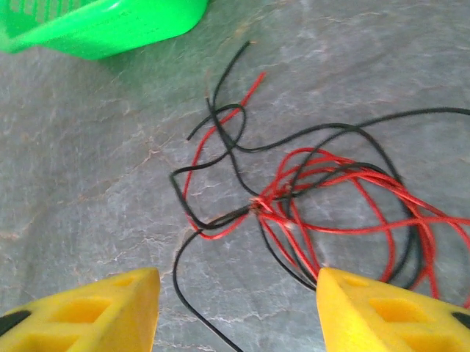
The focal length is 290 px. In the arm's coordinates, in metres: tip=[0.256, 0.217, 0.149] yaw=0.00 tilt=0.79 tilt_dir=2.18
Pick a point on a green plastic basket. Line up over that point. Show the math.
Green plastic basket: pixel (139, 22)
Where the gripper would land: (331, 248)
Error right in the picture: about -0.145 m
Error up in the picture: about 0.199 m
Picture right, in the arm's axes = (cos(yaw), sin(yaw)) = (cos(0.00), sin(0.00)) = (1.000, 0.000)
Picture up, in the arm's axes = (-sin(yaw), cos(yaw)) = (0.000, 1.000)
Move = error right * picture right + error up * picture up = -0.145 * (1.000, 0.000) + 0.199 * (0.000, 1.000) = (-0.145, 0.199) m
New position = tip + move = (0.256, 0.217) + (-0.145, 0.199) = (0.111, 0.416) m
Distance to move = sqrt((-0.145)^2 + 0.199^2) = 0.246 m
Lined up to begin with (within 0.02 m)? 0.246 >= 0.02, so no
